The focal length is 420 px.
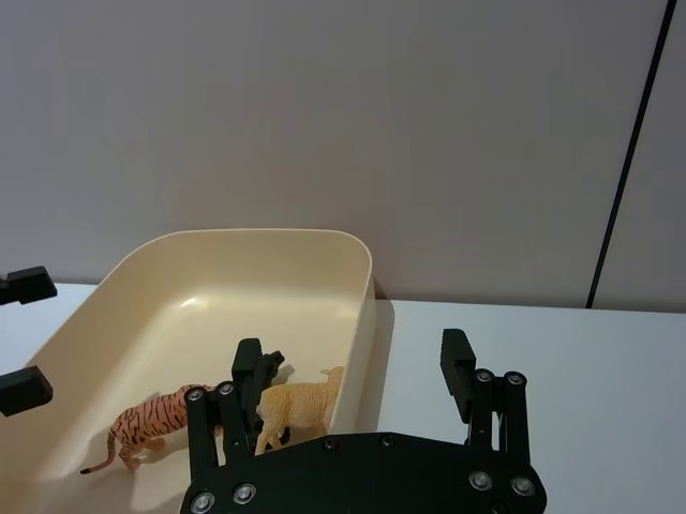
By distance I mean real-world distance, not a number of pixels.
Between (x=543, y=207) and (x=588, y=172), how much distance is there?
0.122 feet

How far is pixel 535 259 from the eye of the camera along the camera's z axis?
338mm

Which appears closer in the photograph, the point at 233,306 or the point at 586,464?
the point at 586,464

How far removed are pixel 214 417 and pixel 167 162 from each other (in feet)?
0.887

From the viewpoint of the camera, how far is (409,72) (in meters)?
0.257

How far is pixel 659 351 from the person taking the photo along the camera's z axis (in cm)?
31.7

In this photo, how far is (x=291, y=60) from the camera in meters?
0.269

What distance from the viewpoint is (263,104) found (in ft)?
0.972

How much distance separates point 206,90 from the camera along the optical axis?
0.298 metres

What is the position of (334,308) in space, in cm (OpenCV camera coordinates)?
(-0.6, 4.9, 40.3)

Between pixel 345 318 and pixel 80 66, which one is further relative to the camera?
pixel 345 318

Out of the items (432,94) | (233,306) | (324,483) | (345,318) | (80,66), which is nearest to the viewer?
(324,483)

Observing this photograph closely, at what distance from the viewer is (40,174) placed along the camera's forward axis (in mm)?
402

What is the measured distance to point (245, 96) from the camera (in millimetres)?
295

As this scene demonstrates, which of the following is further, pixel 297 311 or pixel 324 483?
pixel 297 311

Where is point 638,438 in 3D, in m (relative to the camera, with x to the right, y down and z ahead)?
(0.199, 0.121, 0.280)

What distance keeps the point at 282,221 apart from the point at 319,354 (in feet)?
0.404

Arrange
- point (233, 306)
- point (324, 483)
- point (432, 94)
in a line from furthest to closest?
point (233, 306)
point (432, 94)
point (324, 483)

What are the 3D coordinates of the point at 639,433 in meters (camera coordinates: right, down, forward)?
(0.201, 0.119, 0.282)

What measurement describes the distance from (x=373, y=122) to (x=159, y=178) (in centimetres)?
20.3

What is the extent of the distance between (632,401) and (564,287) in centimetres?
9.7

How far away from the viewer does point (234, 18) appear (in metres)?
0.258

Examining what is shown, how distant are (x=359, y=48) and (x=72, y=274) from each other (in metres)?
0.458
